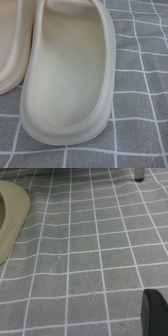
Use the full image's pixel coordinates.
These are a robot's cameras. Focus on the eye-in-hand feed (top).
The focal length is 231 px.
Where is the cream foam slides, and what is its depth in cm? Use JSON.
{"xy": [68, 65], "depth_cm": 26.5}
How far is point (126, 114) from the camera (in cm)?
25.2
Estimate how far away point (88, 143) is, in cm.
22.0
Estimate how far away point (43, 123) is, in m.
0.20
